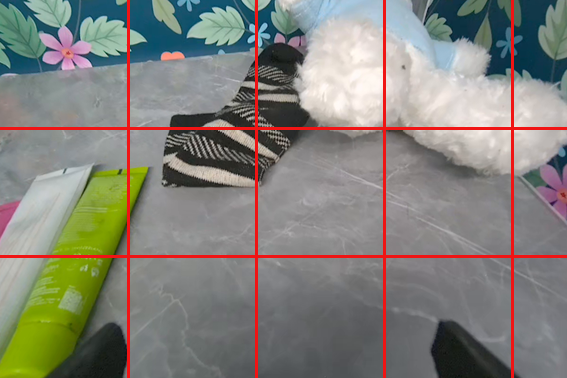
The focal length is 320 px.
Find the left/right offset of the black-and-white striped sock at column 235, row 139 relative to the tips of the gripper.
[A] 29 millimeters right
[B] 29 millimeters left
B
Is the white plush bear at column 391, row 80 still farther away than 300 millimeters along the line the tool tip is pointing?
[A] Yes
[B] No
B
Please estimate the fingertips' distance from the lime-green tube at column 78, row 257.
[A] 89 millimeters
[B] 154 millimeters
B
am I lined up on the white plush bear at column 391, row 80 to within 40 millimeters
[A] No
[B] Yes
A
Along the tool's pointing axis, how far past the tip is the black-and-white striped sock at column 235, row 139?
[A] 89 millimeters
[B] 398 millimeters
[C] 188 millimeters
C
